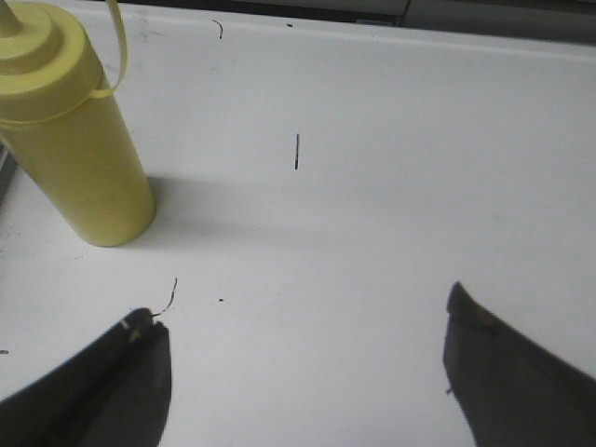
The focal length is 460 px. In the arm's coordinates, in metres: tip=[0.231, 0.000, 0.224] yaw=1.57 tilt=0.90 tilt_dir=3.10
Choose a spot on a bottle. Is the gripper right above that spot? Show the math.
Bottle: pixel (65, 132)
Spot straight below the gripper: (290, 429)
Error right in the picture ≈ -0.115 m
Error up in the picture ≈ 0.121 m
Picture right, in the arm's axes = (cos(yaw), sin(yaw)) = (cos(1.57), sin(1.57)) = (0.001, 1.000)
Picture up, in the arm's axes = (-sin(yaw), cos(yaw)) = (-1.000, 0.001)
Move = error right × picture right + error up × picture up = -0.115 × (0.001, 1.000) + 0.121 × (-1.000, 0.001) = (-0.121, -0.115) m
Goal = tip + move = (0.231, 0.000) + (-0.121, -0.115) = (0.110, -0.115) m
Length of the move = √((-0.121)² + (-0.115)²) = 0.167 m
Lined up (within 0.02 m)? 0.167 ≥ 0.02, so no
